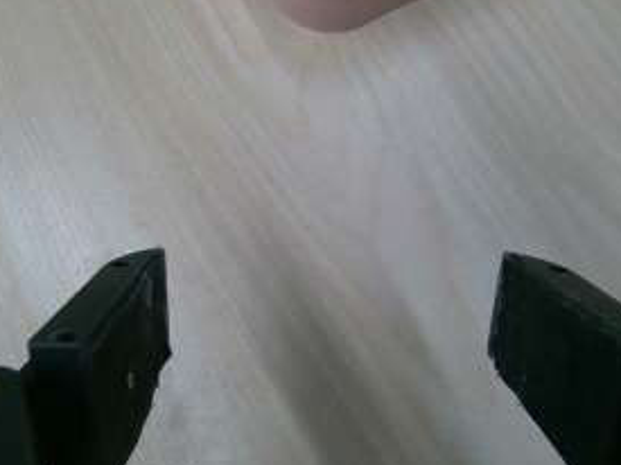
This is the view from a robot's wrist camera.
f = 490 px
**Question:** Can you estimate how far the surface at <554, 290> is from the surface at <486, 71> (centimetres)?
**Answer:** Around 10.2 centimetres

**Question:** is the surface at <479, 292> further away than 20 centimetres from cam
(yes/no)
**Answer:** No

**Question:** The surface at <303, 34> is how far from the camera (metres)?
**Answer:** Around 0.161 metres

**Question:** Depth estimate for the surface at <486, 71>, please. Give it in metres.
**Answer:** Around 0.156 metres

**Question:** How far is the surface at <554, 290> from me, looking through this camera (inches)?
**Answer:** Around 3.0 inches

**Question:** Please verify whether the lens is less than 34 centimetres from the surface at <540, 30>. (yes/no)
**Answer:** Yes

